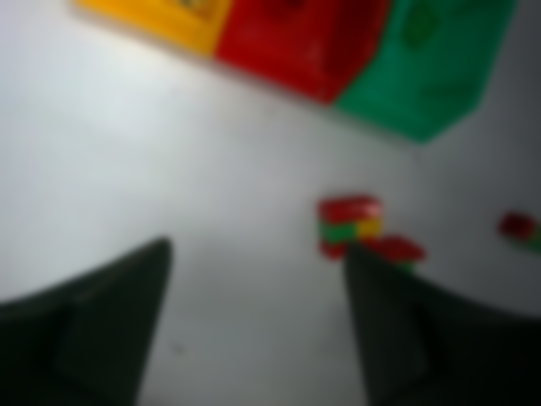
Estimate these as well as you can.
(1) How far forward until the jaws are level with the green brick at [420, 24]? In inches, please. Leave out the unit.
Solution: 10.8
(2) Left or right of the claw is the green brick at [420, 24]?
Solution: right
